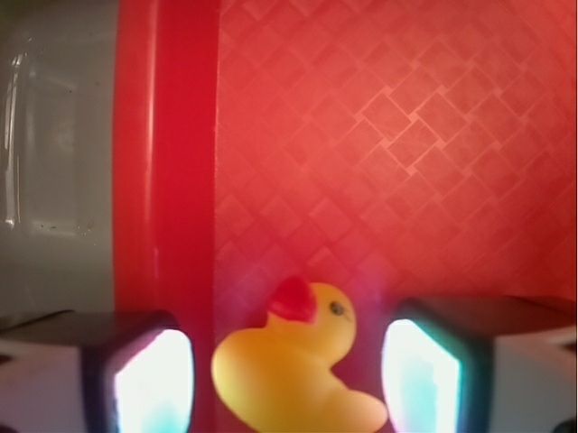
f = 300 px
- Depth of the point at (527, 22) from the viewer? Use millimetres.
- 77 millimetres
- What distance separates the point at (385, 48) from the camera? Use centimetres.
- 8.0 centimetres
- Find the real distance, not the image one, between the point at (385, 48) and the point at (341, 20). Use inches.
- 0.6 inches
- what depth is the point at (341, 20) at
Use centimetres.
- 8.3 centimetres
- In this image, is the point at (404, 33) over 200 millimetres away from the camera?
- No
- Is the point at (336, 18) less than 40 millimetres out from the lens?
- No
